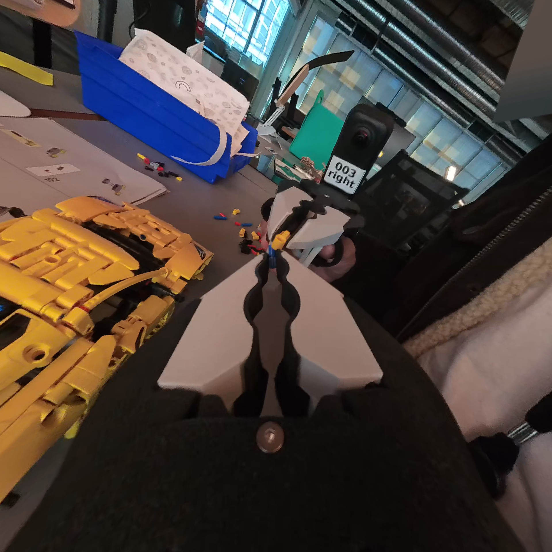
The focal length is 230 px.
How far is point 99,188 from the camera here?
287 millimetres

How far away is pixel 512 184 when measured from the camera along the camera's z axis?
25.8cm

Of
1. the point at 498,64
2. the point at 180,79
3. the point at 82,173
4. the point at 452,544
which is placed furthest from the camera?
the point at 498,64

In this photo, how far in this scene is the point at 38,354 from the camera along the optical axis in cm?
11.3

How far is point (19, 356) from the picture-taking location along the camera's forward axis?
10.1 centimetres

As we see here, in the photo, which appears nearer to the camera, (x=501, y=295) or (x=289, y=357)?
(x=289, y=357)

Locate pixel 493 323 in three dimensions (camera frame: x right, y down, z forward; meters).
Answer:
(0.184, 0.040, 0.196)

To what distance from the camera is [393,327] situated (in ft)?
0.98

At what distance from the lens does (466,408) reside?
0.576 feet

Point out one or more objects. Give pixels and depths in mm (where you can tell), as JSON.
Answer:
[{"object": "blue bin", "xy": [143, 110], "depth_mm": 409}, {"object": "yellow connector", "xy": [281, 239], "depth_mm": 149}, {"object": "yellow Lego car", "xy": [74, 283], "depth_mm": 126}, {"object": "small blue pin", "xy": [271, 257]}, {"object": "open instruction booklet", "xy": [74, 161], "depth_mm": 301}]

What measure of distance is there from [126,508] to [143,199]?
35.1 centimetres

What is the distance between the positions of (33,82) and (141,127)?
17.2 cm

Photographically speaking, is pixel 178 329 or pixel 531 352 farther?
pixel 531 352

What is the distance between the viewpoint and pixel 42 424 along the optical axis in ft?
0.34

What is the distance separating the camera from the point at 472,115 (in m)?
4.97

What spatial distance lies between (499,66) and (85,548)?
236.05 inches

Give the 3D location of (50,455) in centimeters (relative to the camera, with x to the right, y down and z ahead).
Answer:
(-12.2, 9.7, 12.5)

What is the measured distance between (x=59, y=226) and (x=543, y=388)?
1.080ft
